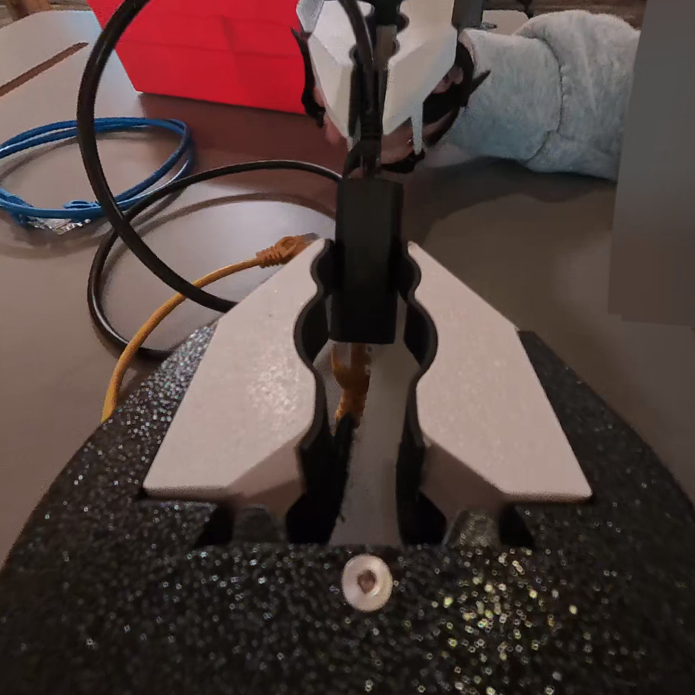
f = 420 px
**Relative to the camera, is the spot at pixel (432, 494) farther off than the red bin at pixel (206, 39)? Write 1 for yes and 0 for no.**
0

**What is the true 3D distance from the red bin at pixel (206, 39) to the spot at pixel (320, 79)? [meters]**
about 0.263m

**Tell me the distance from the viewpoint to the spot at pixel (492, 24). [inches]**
about 19.8in

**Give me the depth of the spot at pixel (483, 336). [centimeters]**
about 9.2cm

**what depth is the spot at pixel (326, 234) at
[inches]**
about 10.6in

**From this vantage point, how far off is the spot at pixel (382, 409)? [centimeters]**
about 19.6cm

